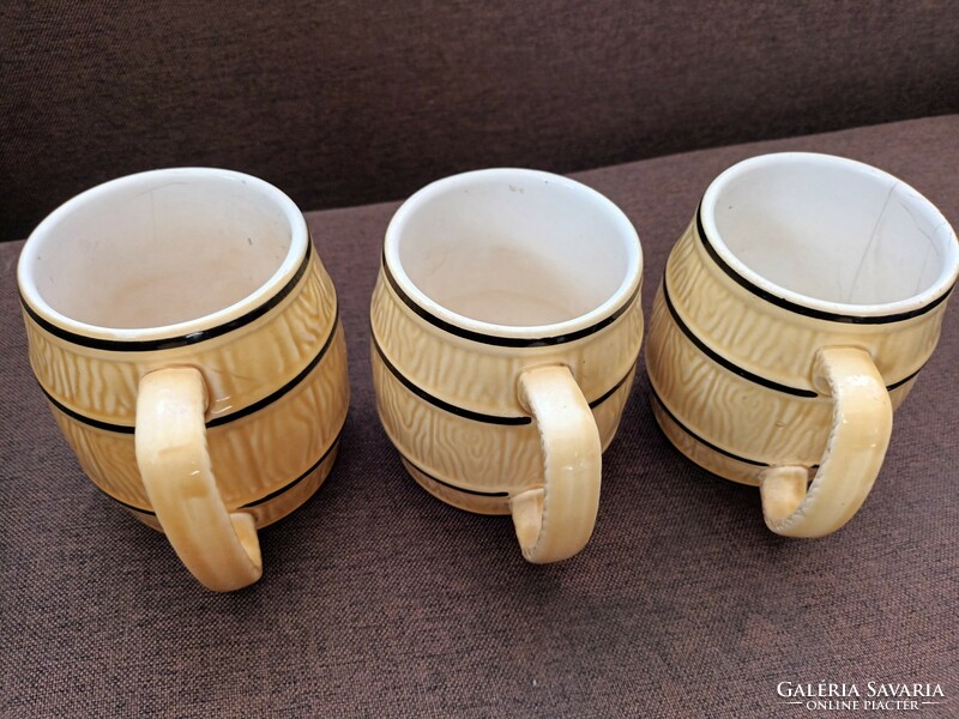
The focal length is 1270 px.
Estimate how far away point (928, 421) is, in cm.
46.1
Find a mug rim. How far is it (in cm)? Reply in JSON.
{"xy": [170, 330], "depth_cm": 35.0}
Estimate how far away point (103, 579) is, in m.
0.41
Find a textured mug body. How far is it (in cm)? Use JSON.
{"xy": [236, 367], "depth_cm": 36.2}
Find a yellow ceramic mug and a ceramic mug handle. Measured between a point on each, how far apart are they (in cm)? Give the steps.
Yellow ceramic mug: pixel (191, 355), depth ≈ 35.3 cm
Ceramic mug handle: pixel (191, 482), depth ≈ 33.7 cm
Difference in the image plane ≈ 3.4 cm
Depth difference = 35.3 - 33.7 = 1.6 cm
Distance = sqrt(difference in the image plane^2 + depth difference^2) = sqrt(3.4^2 + 1.6^2) = 3.8 cm
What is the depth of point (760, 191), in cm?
43.6
